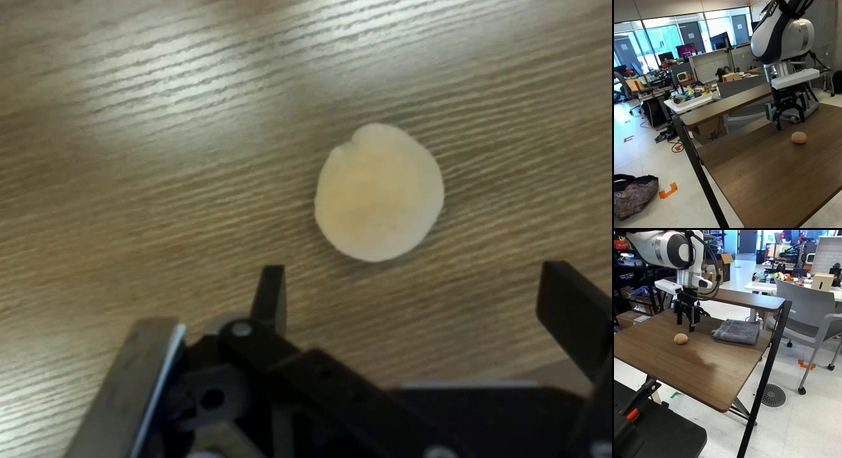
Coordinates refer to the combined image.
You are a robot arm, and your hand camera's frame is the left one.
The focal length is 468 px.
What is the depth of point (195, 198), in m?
0.210
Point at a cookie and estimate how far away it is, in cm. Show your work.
Location: (378, 194)
Edge pixels: (334, 247), (419, 143)
Size in pixels = sqrt((419 - 334)^2 + (247 - 143)^2) = 134 px
Real size ≈ 5.9 cm
Depth = focal length * real size / size in pixels = 468 * 5.9 / 134 = 20.6 cm
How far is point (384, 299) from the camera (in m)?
0.213
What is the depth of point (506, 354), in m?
0.214
